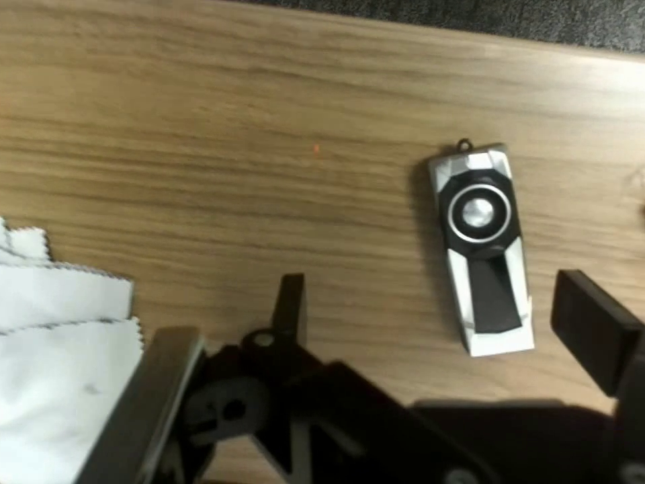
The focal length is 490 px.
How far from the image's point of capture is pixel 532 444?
0.278ft

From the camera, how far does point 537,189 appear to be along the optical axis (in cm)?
20.3

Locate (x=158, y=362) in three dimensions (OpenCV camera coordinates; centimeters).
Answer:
(-3.5, 2.6, 10.7)

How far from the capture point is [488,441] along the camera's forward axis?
0.278 ft

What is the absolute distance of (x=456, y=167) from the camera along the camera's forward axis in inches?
7.67

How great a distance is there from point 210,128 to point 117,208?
6.0 cm

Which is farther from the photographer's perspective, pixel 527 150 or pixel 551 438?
pixel 527 150

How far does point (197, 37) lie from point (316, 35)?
51 millimetres

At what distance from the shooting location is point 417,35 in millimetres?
197

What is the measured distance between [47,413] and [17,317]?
0.050 metres

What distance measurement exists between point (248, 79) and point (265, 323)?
11.2cm

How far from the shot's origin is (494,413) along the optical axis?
0.094 metres

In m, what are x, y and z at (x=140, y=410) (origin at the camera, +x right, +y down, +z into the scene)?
(-0.034, 0.032, 0.094)

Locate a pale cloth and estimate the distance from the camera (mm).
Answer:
(43, 363), 248 mm

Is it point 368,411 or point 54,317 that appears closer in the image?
point 368,411

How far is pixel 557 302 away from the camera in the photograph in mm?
164

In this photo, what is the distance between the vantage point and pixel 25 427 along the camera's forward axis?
0.255m

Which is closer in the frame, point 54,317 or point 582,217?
point 582,217
